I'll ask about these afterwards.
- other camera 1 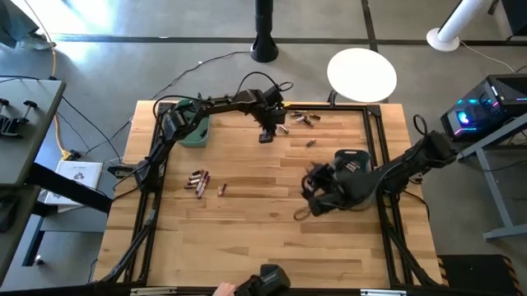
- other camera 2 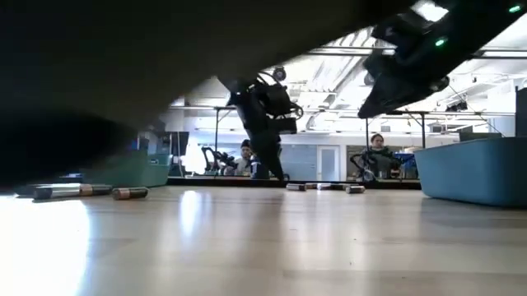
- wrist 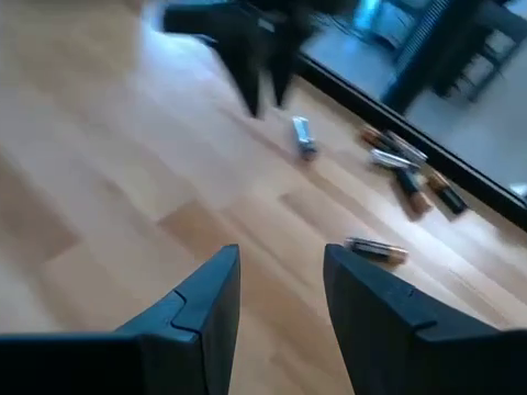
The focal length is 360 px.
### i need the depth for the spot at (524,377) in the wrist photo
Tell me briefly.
Roughly 3.9cm.

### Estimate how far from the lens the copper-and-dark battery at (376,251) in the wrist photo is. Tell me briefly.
Approximately 28.4cm.

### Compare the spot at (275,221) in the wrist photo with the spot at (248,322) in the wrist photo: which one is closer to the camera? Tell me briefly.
It looks like the spot at (248,322) in the wrist photo is nearer.

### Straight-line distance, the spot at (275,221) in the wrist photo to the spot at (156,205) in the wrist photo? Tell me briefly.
~9.2cm

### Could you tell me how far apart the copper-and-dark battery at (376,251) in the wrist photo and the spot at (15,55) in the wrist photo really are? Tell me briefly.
~36.9cm

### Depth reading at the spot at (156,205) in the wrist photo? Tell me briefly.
I'd say 26.2cm.

